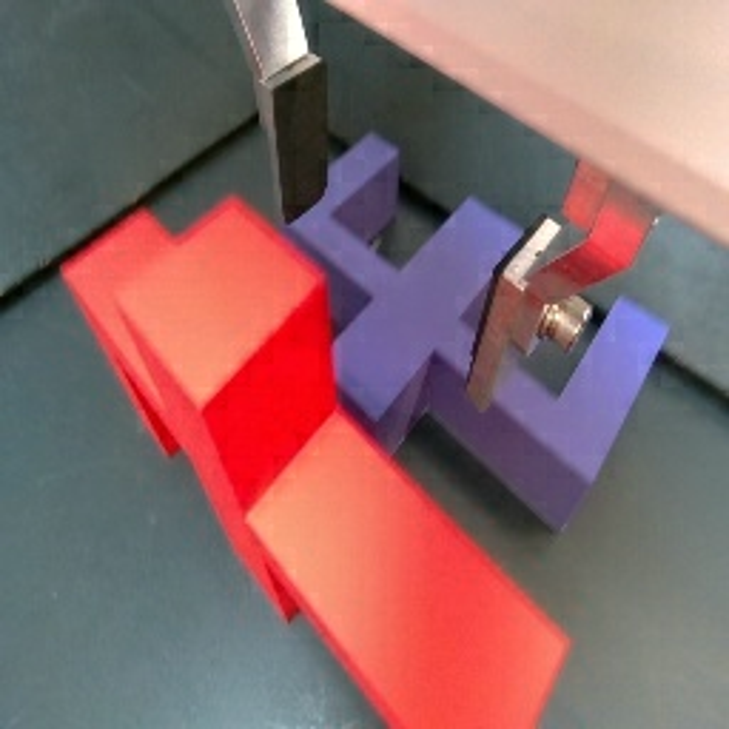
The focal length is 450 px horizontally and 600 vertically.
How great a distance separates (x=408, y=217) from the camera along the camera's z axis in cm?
25.2

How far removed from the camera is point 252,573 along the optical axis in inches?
6.34

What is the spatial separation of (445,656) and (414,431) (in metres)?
0.104

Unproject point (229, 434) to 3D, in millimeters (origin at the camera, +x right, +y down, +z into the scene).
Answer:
(-24, 9, 83)

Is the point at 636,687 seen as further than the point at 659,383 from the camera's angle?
No

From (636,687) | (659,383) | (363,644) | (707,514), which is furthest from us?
(659,383)

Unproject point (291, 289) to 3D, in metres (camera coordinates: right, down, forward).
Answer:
(-0.012, -0.011, 0.086)

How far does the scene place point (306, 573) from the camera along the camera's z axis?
9.4 centimetres

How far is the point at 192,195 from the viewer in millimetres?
267

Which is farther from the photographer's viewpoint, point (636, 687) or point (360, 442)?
point (636, 687)

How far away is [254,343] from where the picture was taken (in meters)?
0.080

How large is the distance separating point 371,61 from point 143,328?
0.230 m

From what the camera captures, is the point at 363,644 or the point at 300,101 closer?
the point at 363,644

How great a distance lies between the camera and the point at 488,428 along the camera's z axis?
6.63 inches

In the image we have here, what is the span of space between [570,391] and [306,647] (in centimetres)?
11.4

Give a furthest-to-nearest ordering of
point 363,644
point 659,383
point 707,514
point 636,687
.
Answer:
point 659,383, point 707,514, point 636,687, point 363,644

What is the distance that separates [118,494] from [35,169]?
143mm

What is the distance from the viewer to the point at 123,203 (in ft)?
0.821

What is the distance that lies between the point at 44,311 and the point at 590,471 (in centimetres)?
25.2

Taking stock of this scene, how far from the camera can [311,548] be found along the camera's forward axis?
9.6cm

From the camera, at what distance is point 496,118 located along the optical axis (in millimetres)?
228

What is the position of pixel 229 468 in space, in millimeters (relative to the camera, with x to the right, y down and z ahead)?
(-25, 15, 88)

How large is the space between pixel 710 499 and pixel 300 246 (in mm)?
185
